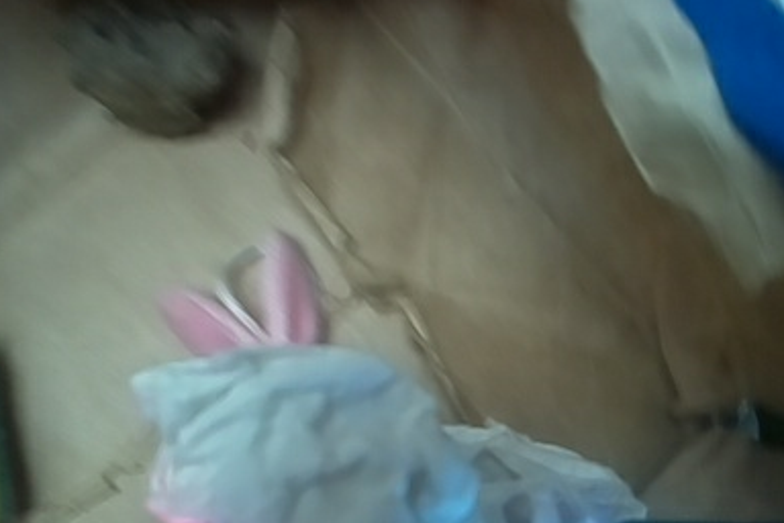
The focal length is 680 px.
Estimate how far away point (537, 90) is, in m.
0.170
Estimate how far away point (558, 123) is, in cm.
17.2
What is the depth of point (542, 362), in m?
0.175
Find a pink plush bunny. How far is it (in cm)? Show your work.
Position in the image: (213, 323)
Edges: (190, 349), (316, 277)
Apparent size = sqrt((316 - 190)^2 + (349 - 277)^2) = 145 px
Physical size: about 3.5 cm
Depth = focal length * physical size / apparent size = 680 * 3.5 / 145 = 16.4 cm
